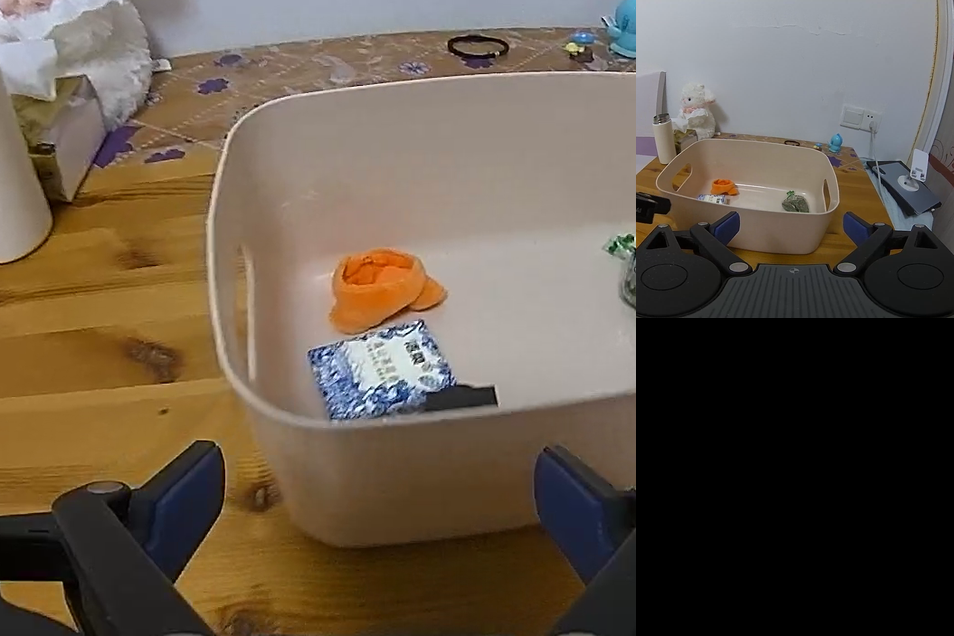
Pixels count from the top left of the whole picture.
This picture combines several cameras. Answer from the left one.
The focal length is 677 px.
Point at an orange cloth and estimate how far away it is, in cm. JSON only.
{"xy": [382, 287], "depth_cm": 35.6}
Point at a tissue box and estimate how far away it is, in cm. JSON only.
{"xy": [65, 128], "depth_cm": 45.4}
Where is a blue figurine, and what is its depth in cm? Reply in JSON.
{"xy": [635, 24], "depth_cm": 61.0}
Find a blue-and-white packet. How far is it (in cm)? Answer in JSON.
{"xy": [382, 368], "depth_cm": 32.6}
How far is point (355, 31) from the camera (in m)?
0.66
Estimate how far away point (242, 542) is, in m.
0.29
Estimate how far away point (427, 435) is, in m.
0.20
